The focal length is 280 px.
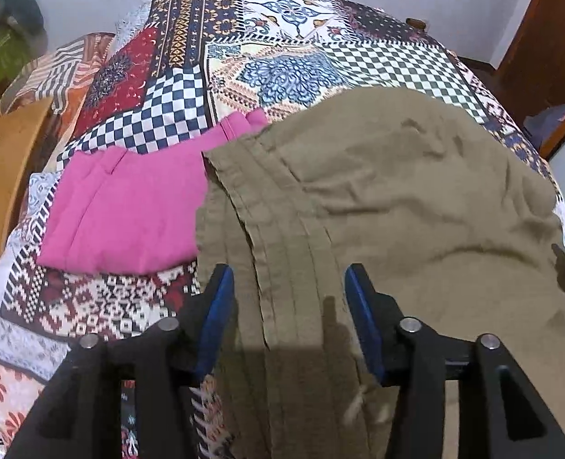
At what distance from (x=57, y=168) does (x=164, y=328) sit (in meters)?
0.391

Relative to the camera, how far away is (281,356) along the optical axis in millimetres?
139

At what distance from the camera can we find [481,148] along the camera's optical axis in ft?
0.761

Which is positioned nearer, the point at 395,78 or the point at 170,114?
the point at 170,114

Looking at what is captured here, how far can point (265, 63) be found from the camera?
30.5 centimetres

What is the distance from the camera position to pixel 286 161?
20.9cm

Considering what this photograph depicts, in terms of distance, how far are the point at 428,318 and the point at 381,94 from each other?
9.18 inches

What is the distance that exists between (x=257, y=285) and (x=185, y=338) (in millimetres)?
87

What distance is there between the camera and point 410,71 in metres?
0.372

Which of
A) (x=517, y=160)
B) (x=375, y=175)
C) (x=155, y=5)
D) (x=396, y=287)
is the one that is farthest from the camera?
(x=155, y=5)

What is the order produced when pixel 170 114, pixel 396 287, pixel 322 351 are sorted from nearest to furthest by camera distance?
pixel 322 351, pixel 396 287, pixel 170 114

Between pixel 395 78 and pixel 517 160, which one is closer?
pixel 517 160

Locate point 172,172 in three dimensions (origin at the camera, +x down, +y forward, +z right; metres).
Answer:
(-0.059, 0.277, -0.117)

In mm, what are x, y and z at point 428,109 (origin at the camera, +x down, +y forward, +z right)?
(-136, 269, 169)

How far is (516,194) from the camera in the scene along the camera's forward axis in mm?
207

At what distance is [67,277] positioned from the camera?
20.6cm

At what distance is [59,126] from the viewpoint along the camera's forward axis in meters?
0.456

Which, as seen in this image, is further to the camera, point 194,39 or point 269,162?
point 194,39

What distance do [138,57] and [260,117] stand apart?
26.4cm

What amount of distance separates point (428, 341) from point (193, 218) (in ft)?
0.665

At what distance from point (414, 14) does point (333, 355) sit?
186.6 centimetres

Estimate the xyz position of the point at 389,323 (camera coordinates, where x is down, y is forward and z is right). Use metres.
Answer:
(0.030, 0.080, 0.033)

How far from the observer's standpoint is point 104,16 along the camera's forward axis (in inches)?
32.35
